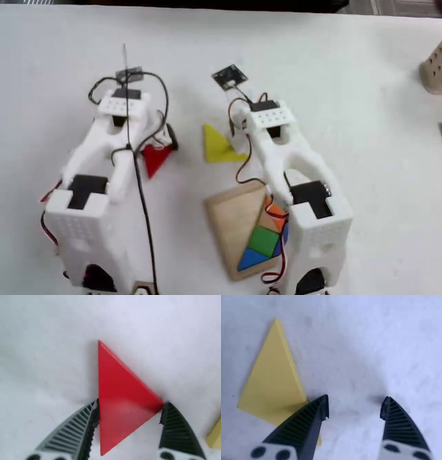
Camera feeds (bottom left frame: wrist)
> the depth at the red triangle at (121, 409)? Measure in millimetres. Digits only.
118
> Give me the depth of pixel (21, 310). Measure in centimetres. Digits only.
9.1
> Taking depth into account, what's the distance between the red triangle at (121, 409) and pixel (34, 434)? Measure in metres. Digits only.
0.081
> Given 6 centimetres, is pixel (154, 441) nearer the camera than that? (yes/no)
No.
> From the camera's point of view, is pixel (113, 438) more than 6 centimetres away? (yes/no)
Yes.
